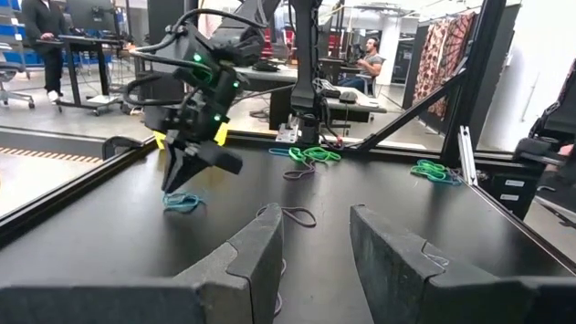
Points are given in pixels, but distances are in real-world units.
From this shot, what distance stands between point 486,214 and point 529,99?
3.313m

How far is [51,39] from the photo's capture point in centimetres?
322.7

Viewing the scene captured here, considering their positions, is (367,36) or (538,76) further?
(367,36)

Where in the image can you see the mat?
(193,263)

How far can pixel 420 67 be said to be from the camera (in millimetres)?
3752

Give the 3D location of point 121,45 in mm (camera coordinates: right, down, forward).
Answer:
(-1966, -1384, 3508)

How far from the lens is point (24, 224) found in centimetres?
38.7

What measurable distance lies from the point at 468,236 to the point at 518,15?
3.875 metres

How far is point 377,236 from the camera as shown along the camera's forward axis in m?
0.079

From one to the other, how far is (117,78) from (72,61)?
31.13 inches

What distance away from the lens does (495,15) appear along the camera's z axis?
0.619 meters

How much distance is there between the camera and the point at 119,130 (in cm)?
297.0

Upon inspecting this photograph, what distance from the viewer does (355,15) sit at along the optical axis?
3855 mm

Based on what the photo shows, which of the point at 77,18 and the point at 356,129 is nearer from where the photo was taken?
the point at 356,129

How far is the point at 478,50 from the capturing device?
63.6cm

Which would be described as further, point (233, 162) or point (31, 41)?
point (31, 41)

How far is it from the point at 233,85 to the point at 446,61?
3572 mm

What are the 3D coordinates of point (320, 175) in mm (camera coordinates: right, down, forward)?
(69, 29, 618)
